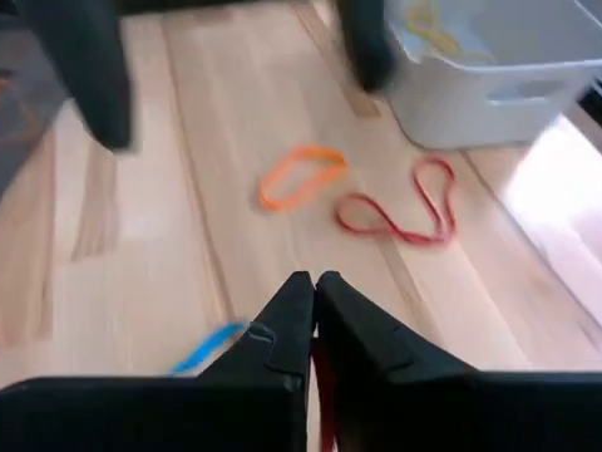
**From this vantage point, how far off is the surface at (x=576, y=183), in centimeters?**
Approx. 32.6 cm.

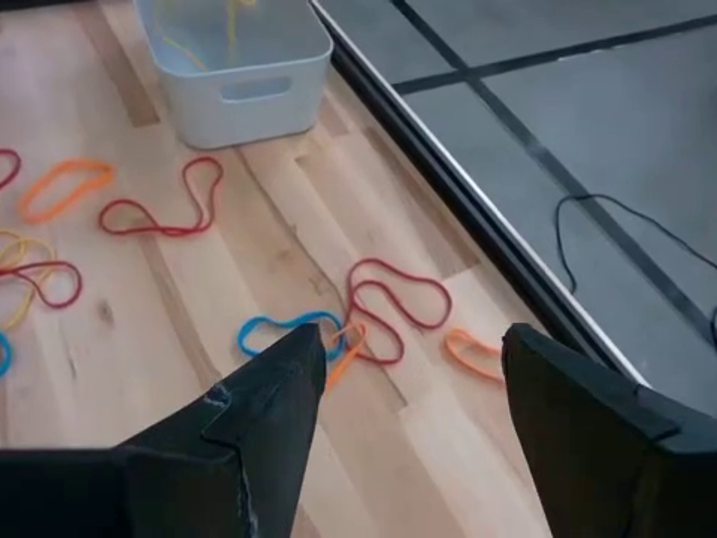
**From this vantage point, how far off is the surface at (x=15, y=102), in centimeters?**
Approx. 42.1 cm.

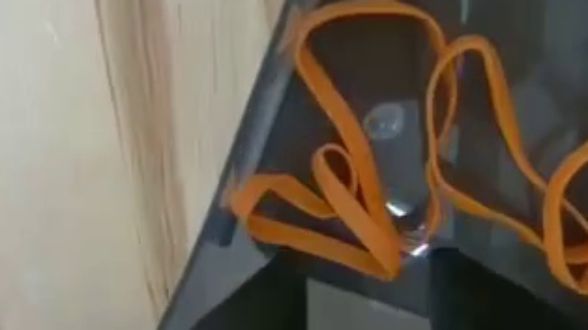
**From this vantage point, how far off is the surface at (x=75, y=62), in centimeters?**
Approx. 17.0 cm.

